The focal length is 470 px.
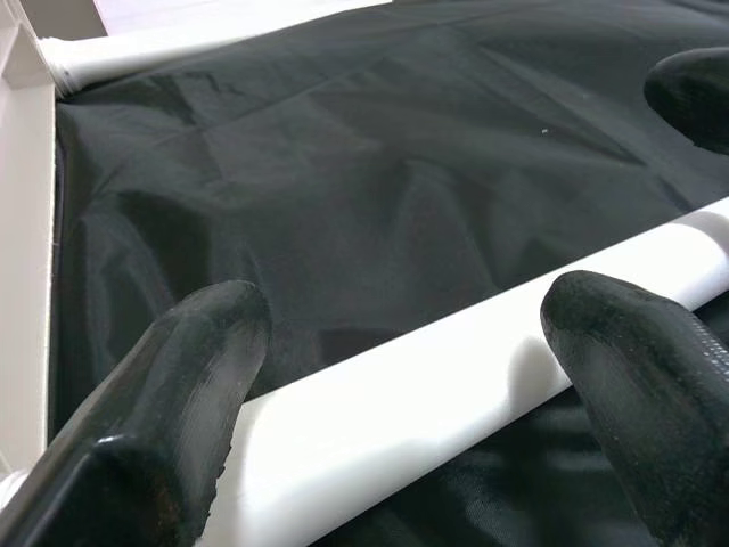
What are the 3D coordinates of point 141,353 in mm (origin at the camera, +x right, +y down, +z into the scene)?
(-33, 12, 66)

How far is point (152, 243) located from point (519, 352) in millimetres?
158

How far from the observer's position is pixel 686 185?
21.2cm

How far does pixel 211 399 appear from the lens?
0.07 metres

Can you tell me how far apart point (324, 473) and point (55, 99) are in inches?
14.95

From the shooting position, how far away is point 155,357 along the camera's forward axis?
65 millimetres

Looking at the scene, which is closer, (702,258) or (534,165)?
(702,258)

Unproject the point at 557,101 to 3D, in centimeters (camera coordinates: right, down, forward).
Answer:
(10.9, -9.9, 27.4)

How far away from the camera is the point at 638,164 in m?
0.22

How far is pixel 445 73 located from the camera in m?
0.32

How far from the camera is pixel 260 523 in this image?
0.313ft

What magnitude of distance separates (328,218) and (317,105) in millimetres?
133

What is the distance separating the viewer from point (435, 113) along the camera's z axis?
0.28 m

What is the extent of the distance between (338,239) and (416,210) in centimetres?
3.7

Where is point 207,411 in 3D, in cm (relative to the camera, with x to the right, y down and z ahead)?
(-2.4, 2.1, 6.8)

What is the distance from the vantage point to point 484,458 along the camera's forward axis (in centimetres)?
12.4

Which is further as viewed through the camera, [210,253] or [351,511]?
[210,253]

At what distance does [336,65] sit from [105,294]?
25.6 centimetres

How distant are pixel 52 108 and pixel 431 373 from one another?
0.35 meters

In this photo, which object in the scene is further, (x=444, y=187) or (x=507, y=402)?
(x=444, y=187)

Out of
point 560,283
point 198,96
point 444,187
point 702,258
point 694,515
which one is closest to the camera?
point 694,515

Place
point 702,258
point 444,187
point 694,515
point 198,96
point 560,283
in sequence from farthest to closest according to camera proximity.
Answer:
point 198,96 → point 444,187 → point 702,258 → point 560,283 → point 694,515

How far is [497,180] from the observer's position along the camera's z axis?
8.57 inches
